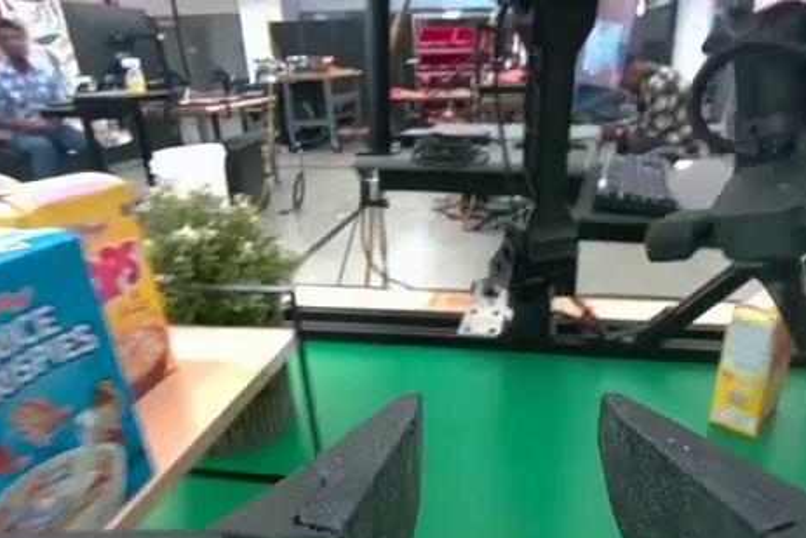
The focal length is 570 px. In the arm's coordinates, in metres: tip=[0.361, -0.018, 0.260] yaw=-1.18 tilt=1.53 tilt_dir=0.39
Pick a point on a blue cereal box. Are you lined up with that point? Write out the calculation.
Blue cereal box: pixel (25, 460)
Spot straight below the gripper: below the image
Gap right in the image ≈ -0.171 m
Gap up in the image ≈ 0.076 m
Image right, in the arm's axes = (cos(yaw), sin(yaw)) = (cos(-1.18), sin(-1.18)) = (0.381, -0.925)
Image up, in the arm's axes = (-sin(yaw), cos(yaw)) = (0.925, 0.381)
Move = gap right × image right + gap up × image up = -0.171 × (0.381, -0.925) + 0.076 × (0.925, 0.381) = (0.005, 0.187) m
Goal = tip + move = (0.361, -0.018) + (0.005, 0.187) = (0.366, 0.169) m
Length of the move = √(0.005² + 0.187²) = 0.187 m
Lined up (within 0.02 m)? 0.187 ≥ 0.02, so no
